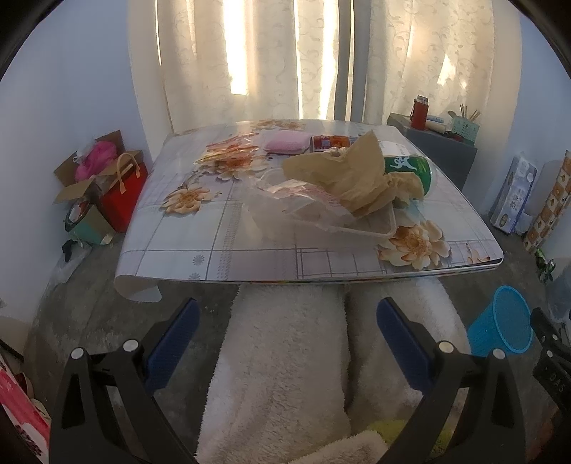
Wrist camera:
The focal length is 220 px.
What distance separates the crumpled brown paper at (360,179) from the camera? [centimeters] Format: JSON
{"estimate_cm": 22}
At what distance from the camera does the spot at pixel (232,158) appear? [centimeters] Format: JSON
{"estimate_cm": 38}
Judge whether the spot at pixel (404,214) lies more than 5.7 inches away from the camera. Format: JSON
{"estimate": true}
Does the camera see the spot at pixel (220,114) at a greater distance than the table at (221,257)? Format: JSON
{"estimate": true}
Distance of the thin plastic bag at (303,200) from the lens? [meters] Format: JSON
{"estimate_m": 0.19}
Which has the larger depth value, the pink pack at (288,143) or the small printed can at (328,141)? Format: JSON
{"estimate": "pink pack"}
